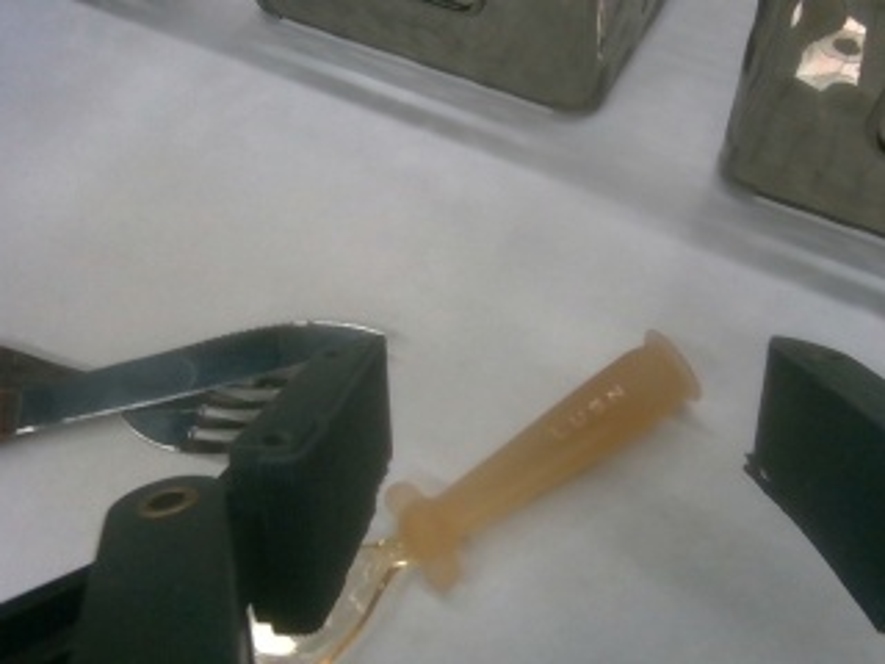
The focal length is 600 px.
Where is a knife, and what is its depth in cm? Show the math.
Pixel: (156, 380)
Endpoints: (147, 357), (158, 403)
Size in pixels = sqrt((158 - 147)^2 + (403 - 357)^2) = 47 px
Physical size: about 1.4 cm
Distance = focal length * physical size / size in pixels = 600 * 1.4 / 47 = 17.9 cm
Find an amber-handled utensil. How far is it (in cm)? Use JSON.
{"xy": [643, 385], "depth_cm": 15.2}
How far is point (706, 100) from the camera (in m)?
0.197
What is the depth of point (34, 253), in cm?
20.0
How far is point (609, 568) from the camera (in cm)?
14.2
